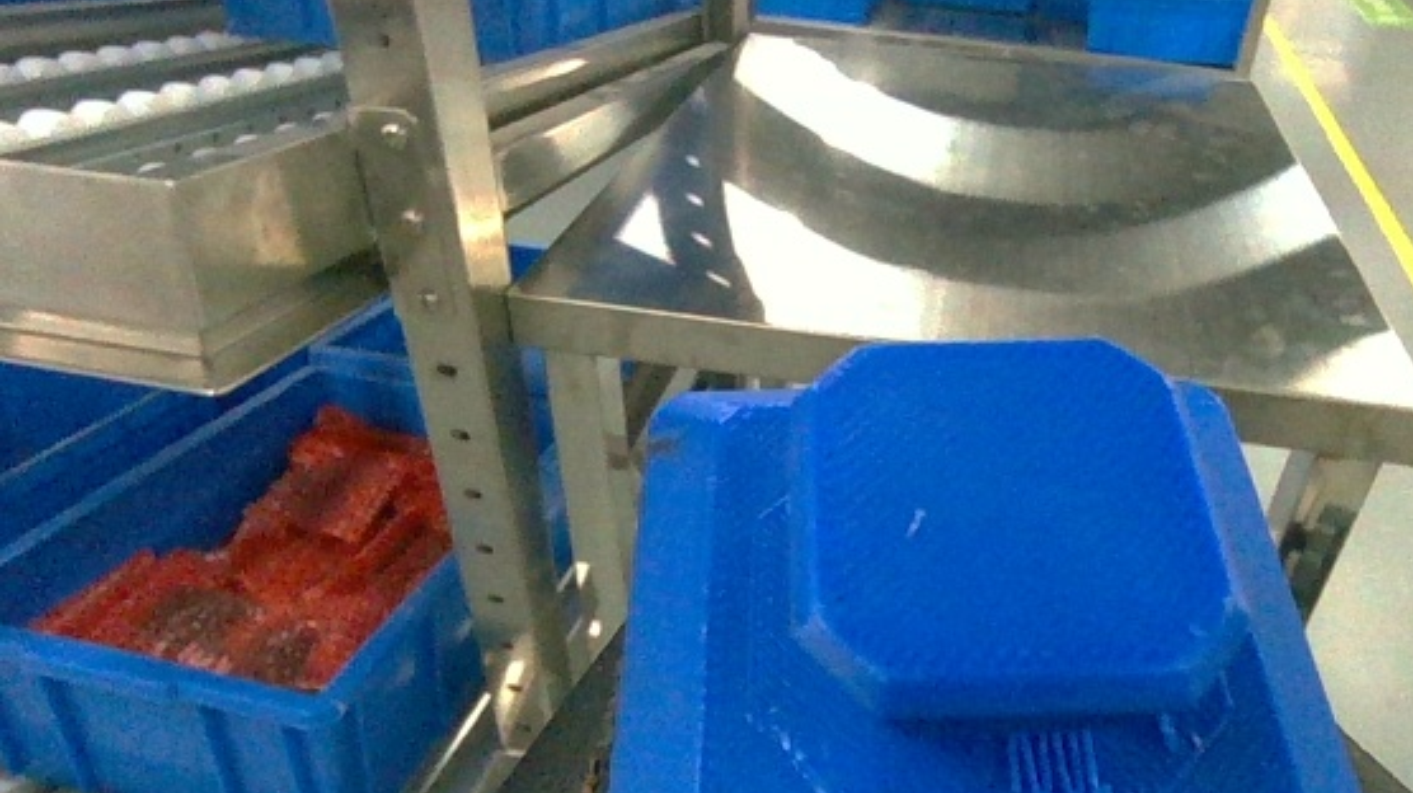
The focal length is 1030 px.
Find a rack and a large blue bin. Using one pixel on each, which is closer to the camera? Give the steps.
Rack: pixel (392, 194), depth ≈ 53.7 cm
Large blue bin: pixel (979, 728), depth ≈ 6.2 cm
Depths: 6.2 < 53.7
Closer to the camera: large blue bin
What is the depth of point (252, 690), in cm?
69.8
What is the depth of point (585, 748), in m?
0.07
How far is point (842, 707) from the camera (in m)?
0.06
